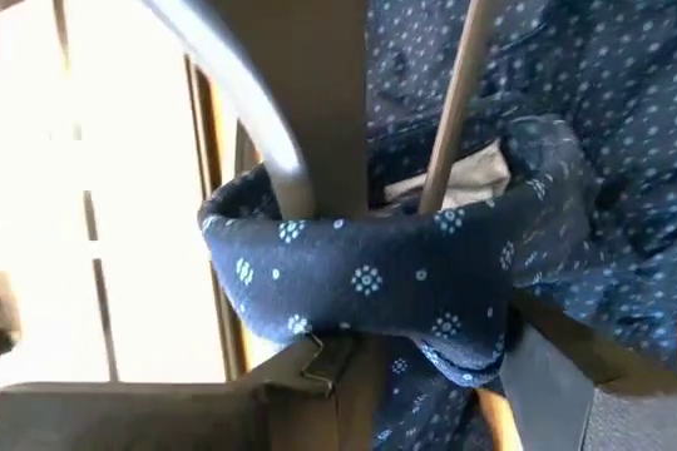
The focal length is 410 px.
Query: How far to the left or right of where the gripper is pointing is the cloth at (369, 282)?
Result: 0.015 m to the left
